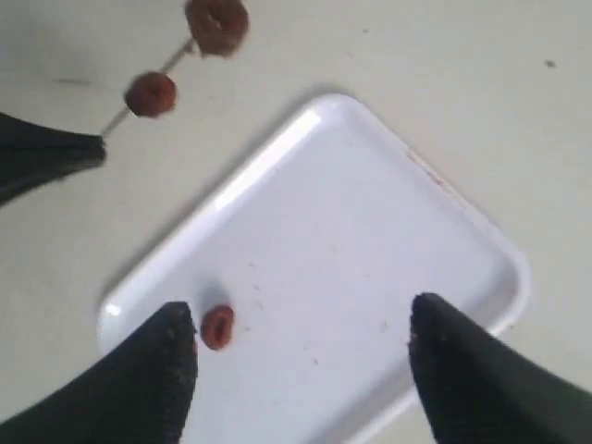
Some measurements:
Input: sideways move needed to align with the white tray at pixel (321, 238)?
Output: 1.9 centimetres right
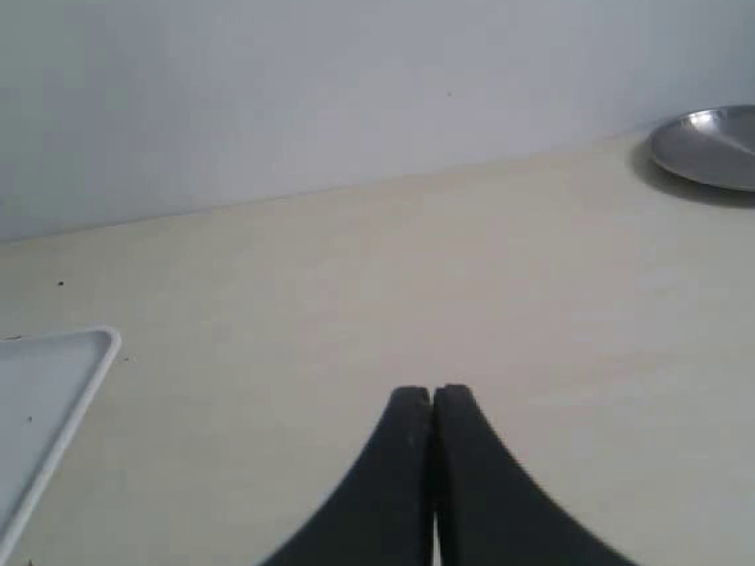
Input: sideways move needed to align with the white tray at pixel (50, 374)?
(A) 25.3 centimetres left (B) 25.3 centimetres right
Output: A
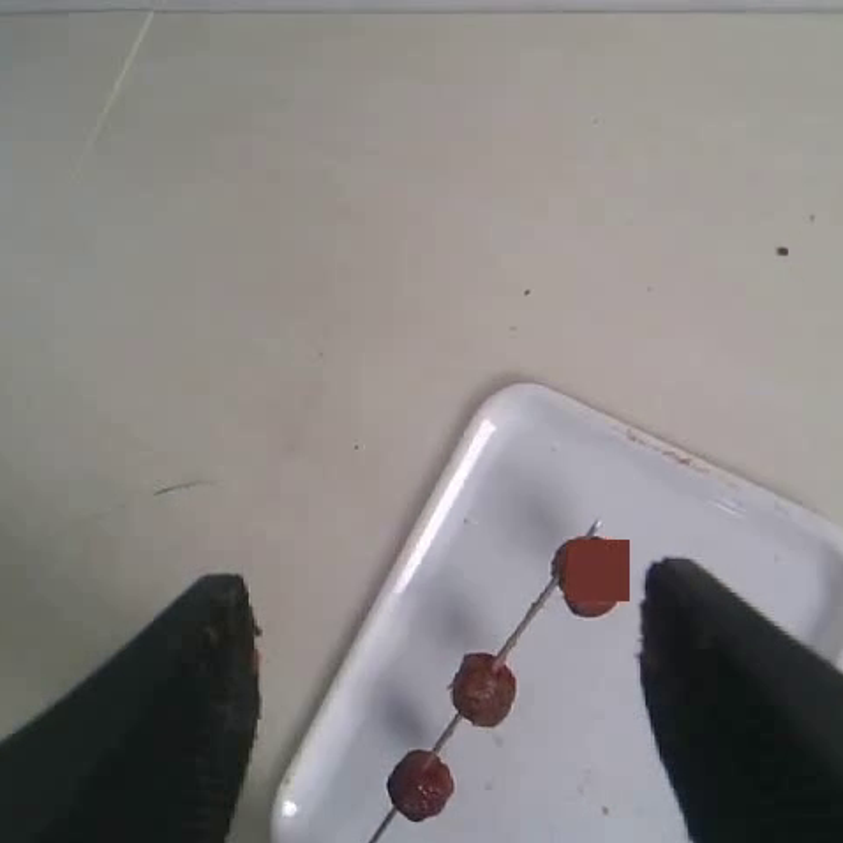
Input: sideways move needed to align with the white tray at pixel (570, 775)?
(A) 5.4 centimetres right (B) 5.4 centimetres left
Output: A
